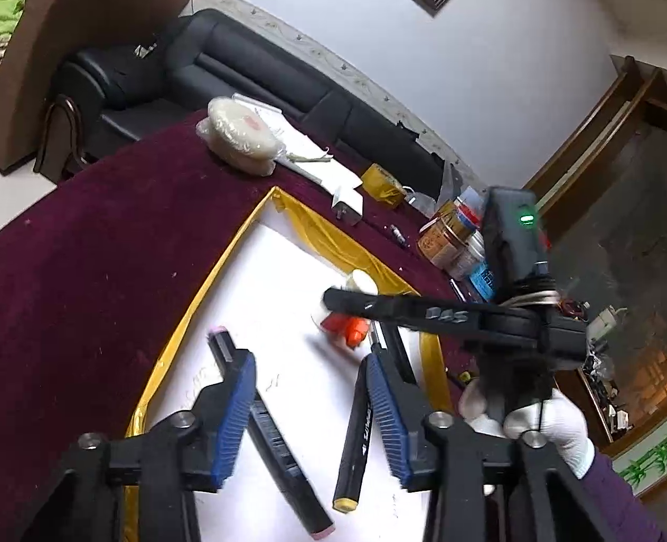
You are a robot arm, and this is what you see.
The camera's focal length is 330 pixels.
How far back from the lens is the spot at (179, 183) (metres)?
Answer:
Measured from the camera, the spot at (179, 183) is 0.28m away.
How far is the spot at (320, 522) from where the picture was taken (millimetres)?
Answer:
Looking through the camera, the spot at (320, 522) is about 122mm away.
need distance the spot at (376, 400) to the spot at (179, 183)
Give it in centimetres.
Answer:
The estimated distance from the spot at (179, 183) to the spot at (376, 400) is 27cm.
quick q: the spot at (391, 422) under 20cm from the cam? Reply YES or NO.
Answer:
YES
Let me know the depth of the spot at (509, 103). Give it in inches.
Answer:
The distance between the lens and the spot at (509, 103) is 61in.
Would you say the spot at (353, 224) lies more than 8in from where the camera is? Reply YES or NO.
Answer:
YES
